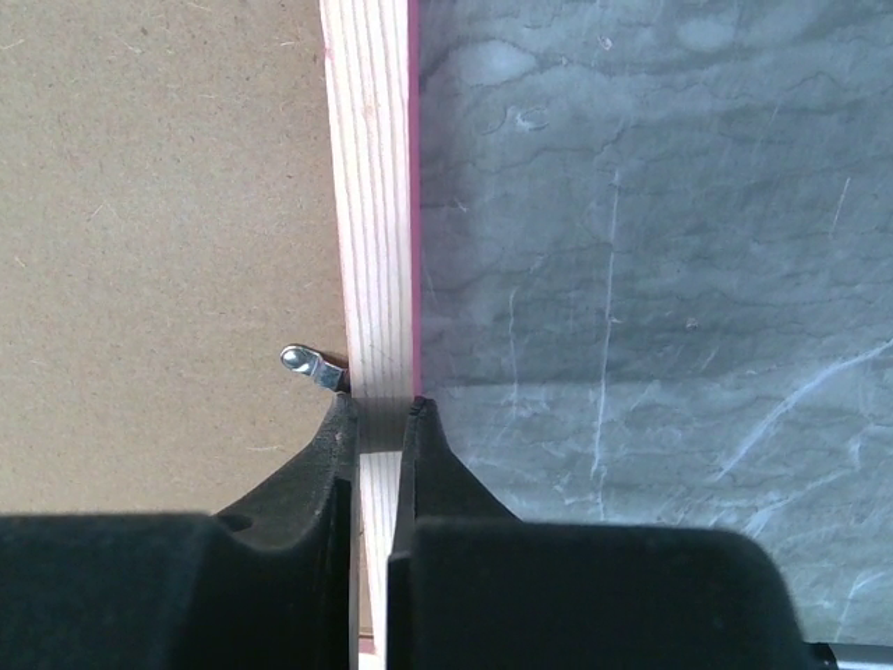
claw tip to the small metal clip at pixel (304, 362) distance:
2.4 centimetres
